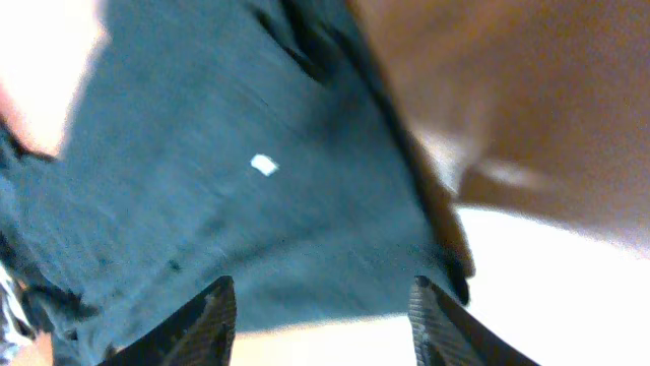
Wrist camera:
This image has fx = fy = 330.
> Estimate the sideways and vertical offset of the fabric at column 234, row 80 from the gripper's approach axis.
left: 3.9 centimetres, up: 5.1 centimetres
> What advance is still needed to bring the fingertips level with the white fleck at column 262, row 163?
7.0 centimetres
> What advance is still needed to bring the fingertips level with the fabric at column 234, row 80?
7.8 centimetres
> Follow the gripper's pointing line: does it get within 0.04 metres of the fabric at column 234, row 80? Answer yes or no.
no
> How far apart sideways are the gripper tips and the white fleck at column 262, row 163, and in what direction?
left: 2.8 centimetres
